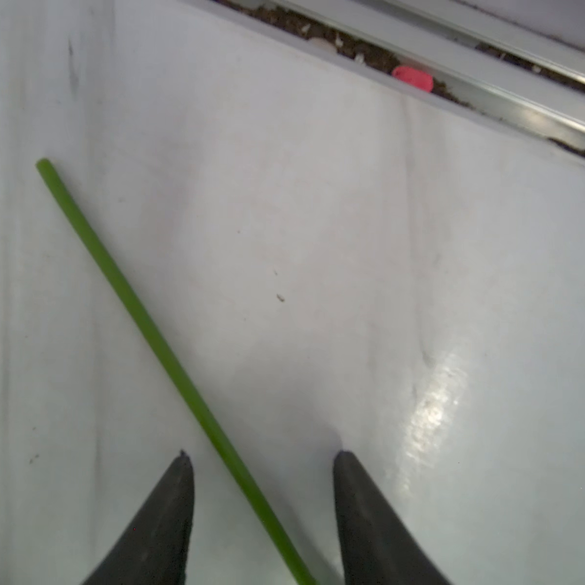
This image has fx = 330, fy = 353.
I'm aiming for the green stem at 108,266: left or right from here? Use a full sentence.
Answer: For alignment with the green stem at 108,266, the direction of travel is left.
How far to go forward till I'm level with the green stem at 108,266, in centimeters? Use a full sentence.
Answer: The fingertips would draw level with the green stem at 108,266 after a forward move of 3.2 centimeters.
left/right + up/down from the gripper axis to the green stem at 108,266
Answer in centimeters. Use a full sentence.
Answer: In the gripper's frame, pointing the fingers straight at the green stem at 108,266 calls for a shift of 4.9 centimeters left and 4.6 centimeters up.
